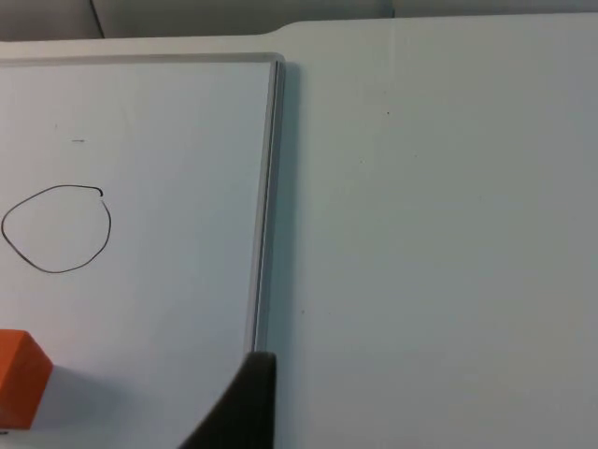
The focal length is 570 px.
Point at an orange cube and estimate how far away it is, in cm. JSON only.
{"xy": [20, 376], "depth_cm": 37.0}
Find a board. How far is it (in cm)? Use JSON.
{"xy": [168, 122], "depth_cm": 59.2}
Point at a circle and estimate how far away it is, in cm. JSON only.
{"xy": [56, 230], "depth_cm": 50.0}
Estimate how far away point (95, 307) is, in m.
0.448
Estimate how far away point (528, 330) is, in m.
0.420
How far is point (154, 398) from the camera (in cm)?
39.7
